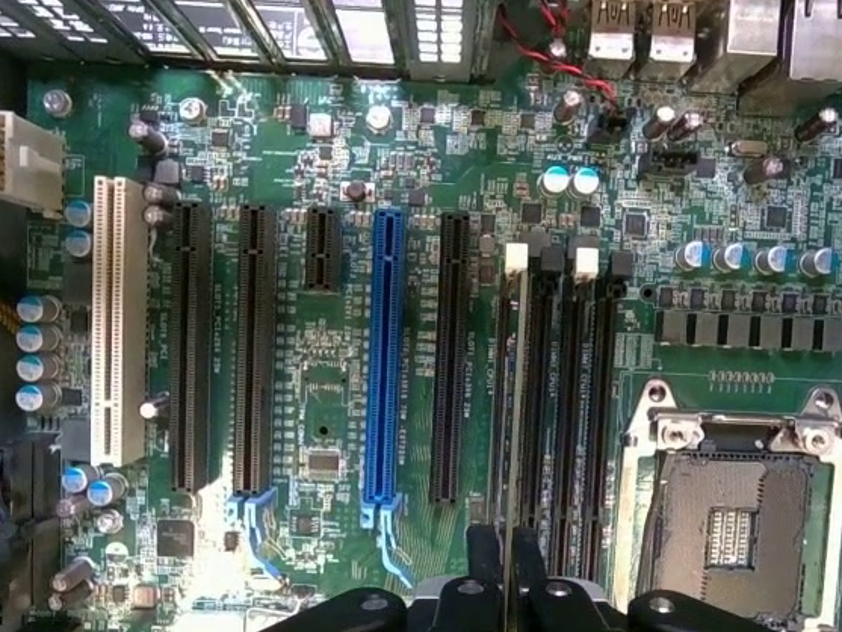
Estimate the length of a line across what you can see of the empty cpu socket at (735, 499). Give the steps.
Real size ≈ 7.0 cm
Edges: (638, 491), (841, 509)
Size in pixels = √((841 − 638)² + (509 − 491)²) = 204 px
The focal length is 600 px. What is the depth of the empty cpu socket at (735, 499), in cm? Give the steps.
Depth = focal length × real size ÷ size in pixels = 600 × 7.0 ÷ 204 = 20.6 cm
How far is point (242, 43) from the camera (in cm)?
17.6
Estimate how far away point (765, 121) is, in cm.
19.0
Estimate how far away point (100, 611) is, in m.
0.194
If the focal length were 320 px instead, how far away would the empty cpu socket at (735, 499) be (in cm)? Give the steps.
Depth = focal length × real size ÷ size in pixels = 320 × 7.0 ÷ 204 = 11.0 cm
